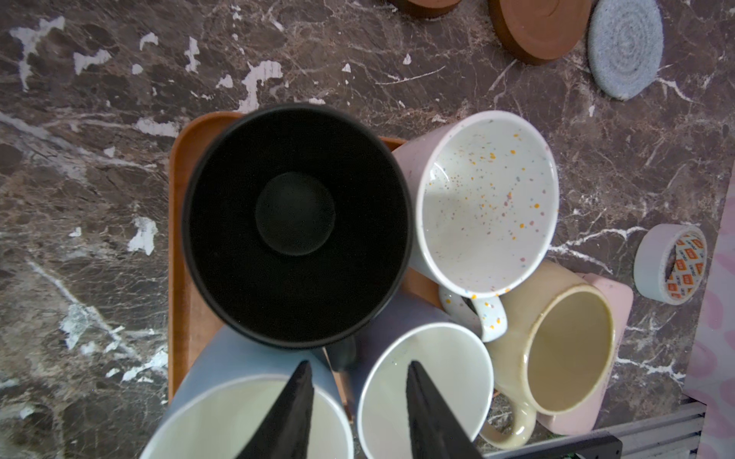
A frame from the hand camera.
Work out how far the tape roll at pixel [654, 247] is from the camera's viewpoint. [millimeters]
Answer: ~309 mm.
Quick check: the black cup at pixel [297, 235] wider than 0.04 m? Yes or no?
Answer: Yes.
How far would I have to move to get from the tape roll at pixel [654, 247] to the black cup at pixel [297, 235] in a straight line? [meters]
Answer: ~0.419 m.
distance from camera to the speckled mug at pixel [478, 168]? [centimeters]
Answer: ~17.0 cm.
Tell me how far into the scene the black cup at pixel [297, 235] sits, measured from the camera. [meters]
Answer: ~0.192 m.
